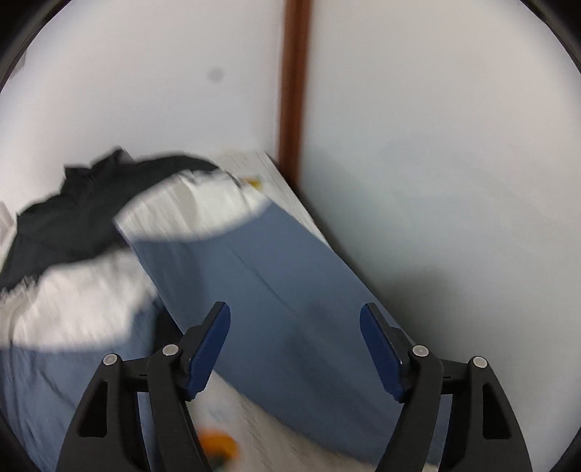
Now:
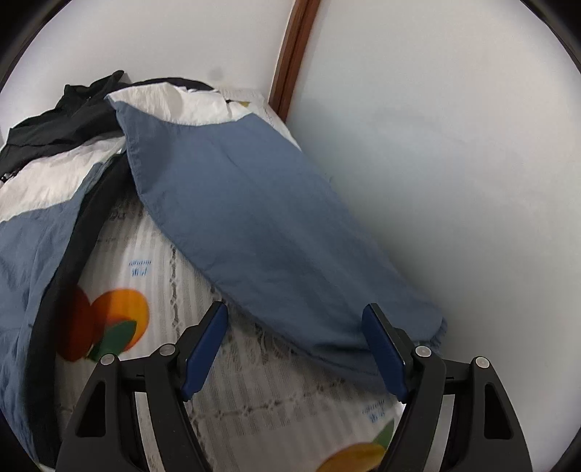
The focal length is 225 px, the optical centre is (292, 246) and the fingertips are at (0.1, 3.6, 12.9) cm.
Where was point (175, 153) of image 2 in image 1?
[206, 278]
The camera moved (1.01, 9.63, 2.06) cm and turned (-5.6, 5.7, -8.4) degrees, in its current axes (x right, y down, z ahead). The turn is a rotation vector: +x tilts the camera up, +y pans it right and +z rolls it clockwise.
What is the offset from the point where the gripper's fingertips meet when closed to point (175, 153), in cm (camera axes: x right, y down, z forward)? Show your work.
Match in image 1: (206, 278)
Lens distortion: too large to triangulate
Estimated depth ≈ 17.5 cm
Right of the camera ≈ -10.9 cm
Down from the camera ≈ -8.7 cm
From the fingertips = (right, down, depth) - fingertips = (-10.9, -8.7, 17.5) - (0.1, 3.6, 12.9) = (-11.0, -12.3, 4.6) cm
Between the fingers? no
